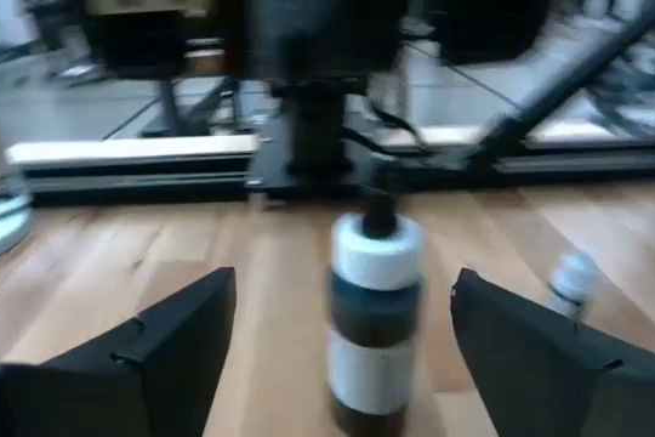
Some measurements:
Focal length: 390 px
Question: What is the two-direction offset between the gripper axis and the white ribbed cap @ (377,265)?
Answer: right: 0.9 centimeters, then up: 0.1 centimeters

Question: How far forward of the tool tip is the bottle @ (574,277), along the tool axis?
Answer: 8.2 centimeters

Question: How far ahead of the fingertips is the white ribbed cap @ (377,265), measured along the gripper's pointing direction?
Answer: 1.3 centimeters

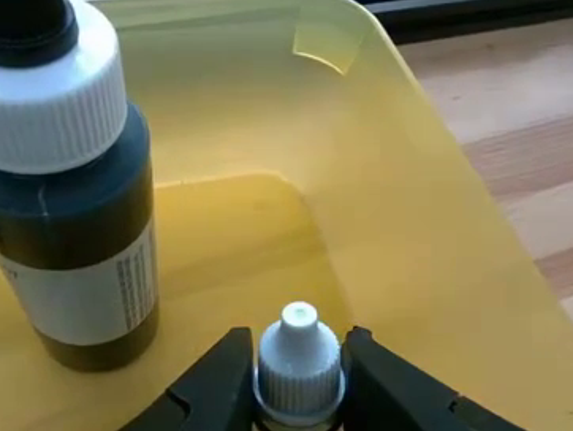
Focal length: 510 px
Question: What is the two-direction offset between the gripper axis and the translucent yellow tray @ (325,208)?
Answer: right: 1.5 centimeters, then up: 1.1 centimeters

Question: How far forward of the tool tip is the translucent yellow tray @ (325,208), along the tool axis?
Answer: 8.9 centimeters

